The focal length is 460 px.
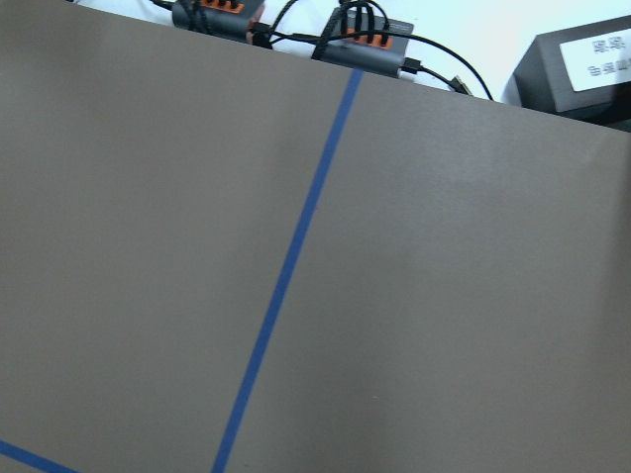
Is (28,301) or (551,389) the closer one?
(551,389)

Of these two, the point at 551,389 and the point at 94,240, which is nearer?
the point at 551,389

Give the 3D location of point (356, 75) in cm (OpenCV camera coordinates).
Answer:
(3.6, -14.3, 40.5)

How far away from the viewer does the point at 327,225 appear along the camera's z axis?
38.7cm

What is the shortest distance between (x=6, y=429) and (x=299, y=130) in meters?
0.361

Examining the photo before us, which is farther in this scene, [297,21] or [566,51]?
[297,21]

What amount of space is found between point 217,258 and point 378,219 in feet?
0.465

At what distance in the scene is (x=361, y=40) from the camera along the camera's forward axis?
41.6 cm

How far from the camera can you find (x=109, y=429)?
1.246 ft

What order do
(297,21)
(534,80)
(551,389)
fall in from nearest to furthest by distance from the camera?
(551,389) < (534,80) < (297,21)

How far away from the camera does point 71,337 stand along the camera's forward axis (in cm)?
39.6

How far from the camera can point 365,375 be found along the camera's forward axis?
364 millimetres

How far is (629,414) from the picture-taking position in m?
0.339

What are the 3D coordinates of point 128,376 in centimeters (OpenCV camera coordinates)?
(-15.8, 11.8, 38.5)

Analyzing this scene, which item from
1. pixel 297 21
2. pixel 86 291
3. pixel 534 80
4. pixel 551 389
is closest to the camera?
pixel 551 389

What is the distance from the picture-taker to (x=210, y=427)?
371 millimetres

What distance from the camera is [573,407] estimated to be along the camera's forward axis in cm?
34.4

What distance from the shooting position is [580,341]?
0.350 m

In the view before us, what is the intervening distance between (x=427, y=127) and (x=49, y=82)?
0.359 meters

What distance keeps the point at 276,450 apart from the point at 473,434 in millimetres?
153

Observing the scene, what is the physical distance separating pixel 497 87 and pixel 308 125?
0.179m

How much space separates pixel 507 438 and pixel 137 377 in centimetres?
30.0

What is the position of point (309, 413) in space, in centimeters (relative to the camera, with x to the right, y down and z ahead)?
(-0.5, 14.1, 36.4)
